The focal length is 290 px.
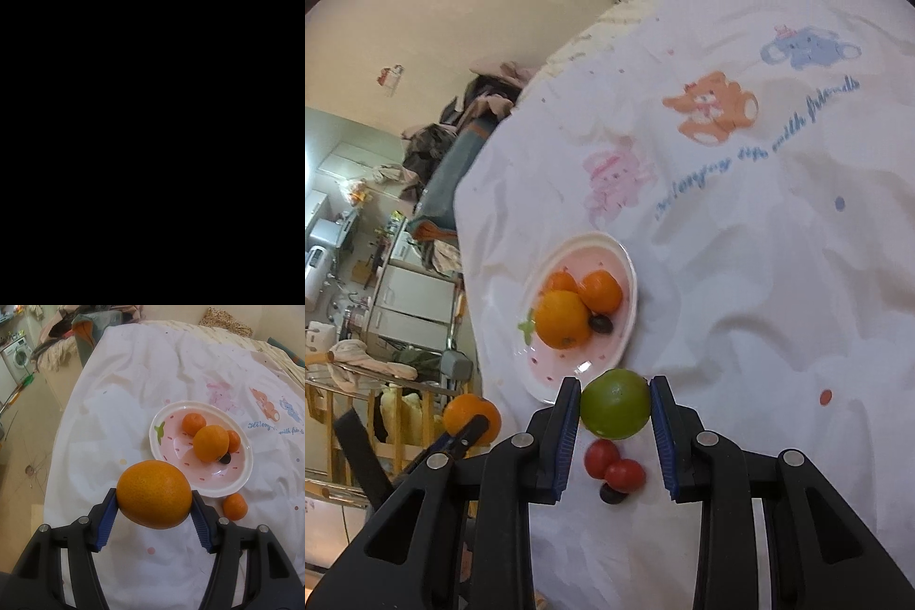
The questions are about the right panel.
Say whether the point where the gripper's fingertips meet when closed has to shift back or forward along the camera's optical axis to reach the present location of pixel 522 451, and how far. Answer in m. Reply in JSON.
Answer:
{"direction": "back", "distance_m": 0.057}

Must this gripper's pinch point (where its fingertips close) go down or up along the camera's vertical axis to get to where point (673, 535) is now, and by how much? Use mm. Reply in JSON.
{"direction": "down", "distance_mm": 130}

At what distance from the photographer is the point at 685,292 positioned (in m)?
0.237

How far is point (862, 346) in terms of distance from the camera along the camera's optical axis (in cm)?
12.7

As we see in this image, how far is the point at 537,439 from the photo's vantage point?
80 mm

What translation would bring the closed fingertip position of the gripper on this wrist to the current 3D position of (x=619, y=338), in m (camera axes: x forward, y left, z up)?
(0.150, -0.006, 0.007)

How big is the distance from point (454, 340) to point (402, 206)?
1797 millimetres

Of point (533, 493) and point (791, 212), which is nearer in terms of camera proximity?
point (533, 493)

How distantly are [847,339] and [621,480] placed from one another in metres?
0.198

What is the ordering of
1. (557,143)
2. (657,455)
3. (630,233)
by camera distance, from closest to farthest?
(657,455) < (630,233) < (557,143)

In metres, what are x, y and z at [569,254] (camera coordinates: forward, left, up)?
(0.356, 0.051, 0.064)

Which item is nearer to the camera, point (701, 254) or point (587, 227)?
point (701, 254)

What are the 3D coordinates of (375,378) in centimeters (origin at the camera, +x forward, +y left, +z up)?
(107.4, 119.5, -35.9)

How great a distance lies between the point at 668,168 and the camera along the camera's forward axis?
0.910ft

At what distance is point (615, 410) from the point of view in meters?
0.111

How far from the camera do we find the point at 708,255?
0.223 meters

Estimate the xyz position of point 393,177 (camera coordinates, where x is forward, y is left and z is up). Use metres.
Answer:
(2.191, 2.284, 1.363)

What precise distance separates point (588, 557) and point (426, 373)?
2361 mm

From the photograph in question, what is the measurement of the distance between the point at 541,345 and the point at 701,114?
34.3 cm

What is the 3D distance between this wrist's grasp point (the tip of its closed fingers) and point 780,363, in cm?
11.4

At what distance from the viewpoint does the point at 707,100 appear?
265 mm

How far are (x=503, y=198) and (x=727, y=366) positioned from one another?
542 millimetres

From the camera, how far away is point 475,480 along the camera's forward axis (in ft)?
0.206

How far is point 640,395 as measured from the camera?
113 millimetres

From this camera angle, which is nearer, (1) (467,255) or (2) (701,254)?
(2) (701,254)

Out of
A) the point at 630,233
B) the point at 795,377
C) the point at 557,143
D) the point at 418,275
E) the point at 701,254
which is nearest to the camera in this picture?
the point at 795,377

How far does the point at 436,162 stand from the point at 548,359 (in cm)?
79.8
